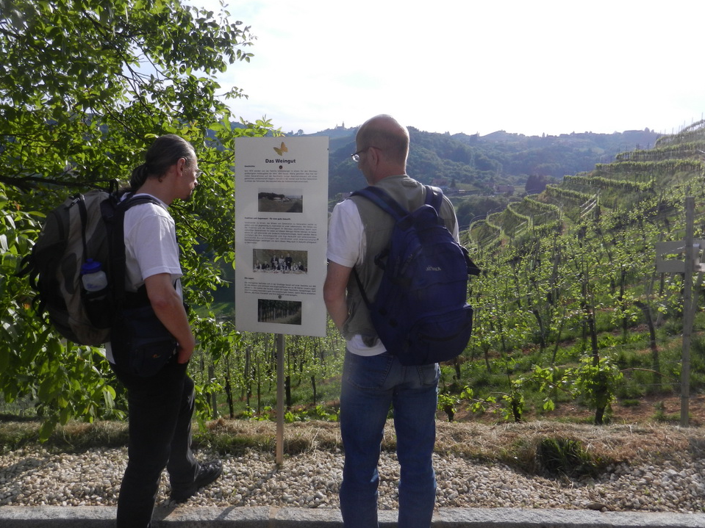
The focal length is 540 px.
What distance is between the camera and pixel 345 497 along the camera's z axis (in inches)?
91.4

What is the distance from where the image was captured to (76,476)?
3343 millimetres

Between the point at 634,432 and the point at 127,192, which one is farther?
the point at 634,432

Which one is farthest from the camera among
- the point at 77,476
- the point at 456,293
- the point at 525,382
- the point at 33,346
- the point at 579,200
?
the point at 579,200

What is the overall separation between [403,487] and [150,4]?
490 centimetres

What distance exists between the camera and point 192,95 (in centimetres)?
553

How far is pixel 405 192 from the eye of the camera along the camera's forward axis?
2.24 metres

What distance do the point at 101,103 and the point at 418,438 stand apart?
13.9 feet

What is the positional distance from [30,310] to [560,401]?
9.40 metres

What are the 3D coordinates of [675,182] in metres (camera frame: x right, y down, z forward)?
(13.78, -3.48, 22.92)

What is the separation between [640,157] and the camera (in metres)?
37.2

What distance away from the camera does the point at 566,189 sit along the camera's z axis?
36.2m

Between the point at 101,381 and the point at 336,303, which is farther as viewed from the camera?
the point at 101,381

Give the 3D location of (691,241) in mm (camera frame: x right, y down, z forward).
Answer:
(3163, -206, 5020)

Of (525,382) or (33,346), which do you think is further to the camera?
(525,382)

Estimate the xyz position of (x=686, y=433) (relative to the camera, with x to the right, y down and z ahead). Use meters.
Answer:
(2.38, 1.21, 3.83)

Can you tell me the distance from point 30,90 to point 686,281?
6.05 metres

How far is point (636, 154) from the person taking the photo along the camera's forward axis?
3781 centimetres

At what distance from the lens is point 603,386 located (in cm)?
628

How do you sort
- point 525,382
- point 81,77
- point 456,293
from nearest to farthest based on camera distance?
point 456,293 < point 81,77 < point 525,382

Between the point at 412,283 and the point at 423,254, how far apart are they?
124 mm

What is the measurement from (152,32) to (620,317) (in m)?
10.4

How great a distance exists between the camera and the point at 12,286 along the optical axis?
2.64 meters
